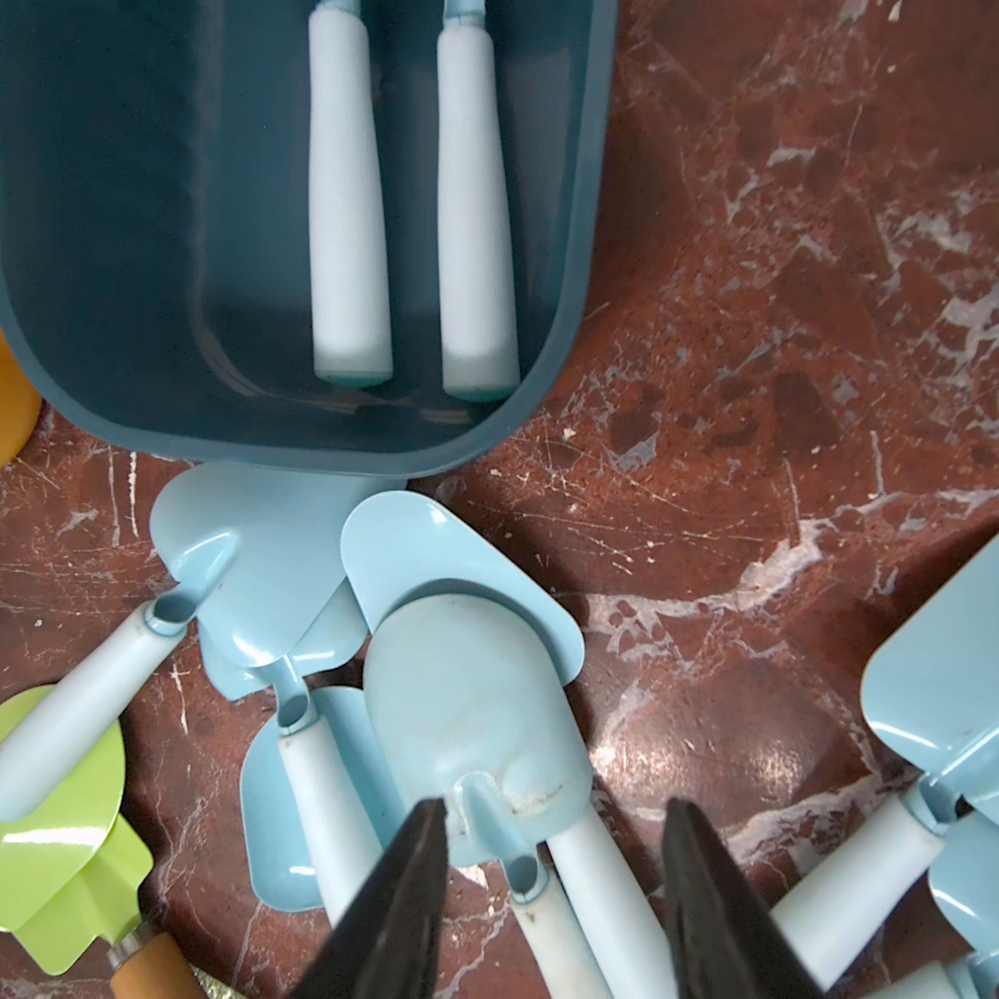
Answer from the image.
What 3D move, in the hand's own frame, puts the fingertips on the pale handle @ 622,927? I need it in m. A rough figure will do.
In the end effector's own frame, reaching the pale handle @ 622,927 takes a move of 0.02 meters to the right, 0.12 meters down and 0.05 meters forward.
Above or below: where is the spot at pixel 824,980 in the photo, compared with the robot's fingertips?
In the photo, the spot at pixel 824,980 is below the robot's fingertips.
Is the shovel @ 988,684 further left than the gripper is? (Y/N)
N
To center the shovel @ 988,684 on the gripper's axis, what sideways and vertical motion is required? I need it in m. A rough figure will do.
The sideways and vertical offset from the gripper's axis to the shovel @ 988,684 is 0.13 meters to the right and 0.04 meters down.
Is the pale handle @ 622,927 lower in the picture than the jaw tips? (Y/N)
Y.
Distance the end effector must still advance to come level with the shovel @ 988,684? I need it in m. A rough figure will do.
Projected onto the approach axis, the distance from the fingertips to the shovel @ 988,684 comes to 0.07 meters.
